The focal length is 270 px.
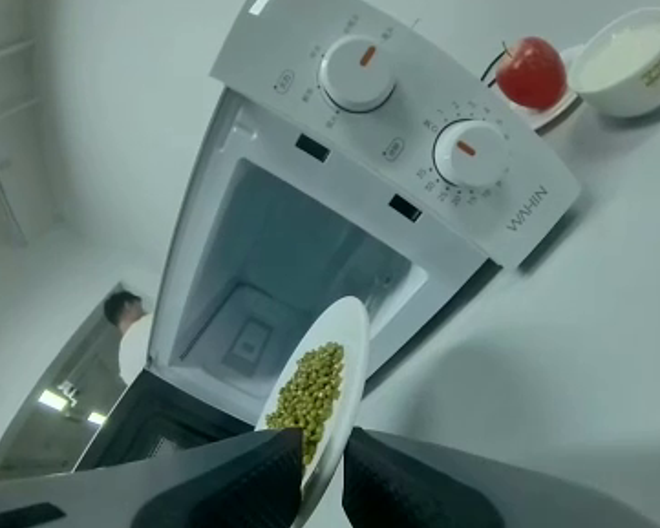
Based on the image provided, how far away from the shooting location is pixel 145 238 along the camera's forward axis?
191.6 cm

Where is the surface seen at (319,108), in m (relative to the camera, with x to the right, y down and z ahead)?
(-0.006, -0.090, 0.151)

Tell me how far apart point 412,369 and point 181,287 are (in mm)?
241

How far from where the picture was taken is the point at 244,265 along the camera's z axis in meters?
0.517

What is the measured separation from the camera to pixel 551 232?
180mm

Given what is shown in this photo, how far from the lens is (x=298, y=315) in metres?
0.556

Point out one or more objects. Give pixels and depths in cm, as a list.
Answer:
- peas (309,390): 13.7 cm

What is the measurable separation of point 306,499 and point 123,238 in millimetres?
2591

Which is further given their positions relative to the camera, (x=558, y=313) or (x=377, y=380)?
(x=377, y=380)

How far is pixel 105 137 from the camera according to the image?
135.3 cm

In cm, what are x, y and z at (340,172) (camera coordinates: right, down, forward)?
(0.8, -6.6, 19.6)

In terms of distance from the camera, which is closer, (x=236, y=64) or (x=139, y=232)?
(x=236, y=64)

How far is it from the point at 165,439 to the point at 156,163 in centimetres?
162.3

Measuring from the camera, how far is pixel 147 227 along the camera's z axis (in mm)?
1825

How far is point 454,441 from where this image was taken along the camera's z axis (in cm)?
15.9

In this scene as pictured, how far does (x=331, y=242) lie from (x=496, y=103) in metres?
0.372

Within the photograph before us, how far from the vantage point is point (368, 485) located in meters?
0.082

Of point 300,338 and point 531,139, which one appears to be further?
point 300,338
